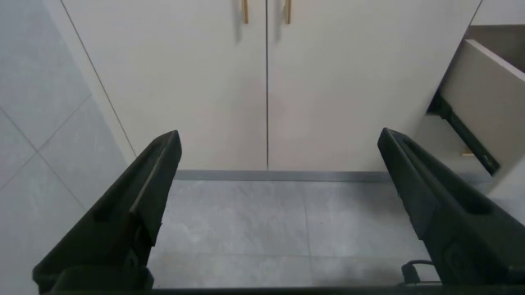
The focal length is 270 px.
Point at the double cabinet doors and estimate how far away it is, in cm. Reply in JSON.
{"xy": [344, 82], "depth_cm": 66.3}
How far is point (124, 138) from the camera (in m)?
0.798
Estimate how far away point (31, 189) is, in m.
0.517
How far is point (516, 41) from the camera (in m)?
0.587
